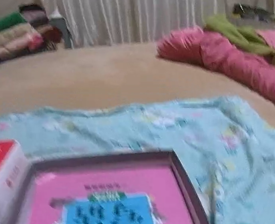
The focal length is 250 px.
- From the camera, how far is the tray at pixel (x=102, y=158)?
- 373 mm
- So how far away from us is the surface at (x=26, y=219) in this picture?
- 274 mm
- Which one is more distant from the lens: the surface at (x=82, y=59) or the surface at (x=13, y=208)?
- the surface at (x=82, y=59)
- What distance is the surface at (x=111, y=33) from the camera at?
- 2811 mm
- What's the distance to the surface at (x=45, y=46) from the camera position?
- 1908 mm
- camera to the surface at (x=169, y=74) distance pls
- 937 mm
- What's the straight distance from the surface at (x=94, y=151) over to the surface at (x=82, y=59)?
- 961 mm
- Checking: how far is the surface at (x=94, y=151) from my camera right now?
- 449 mm
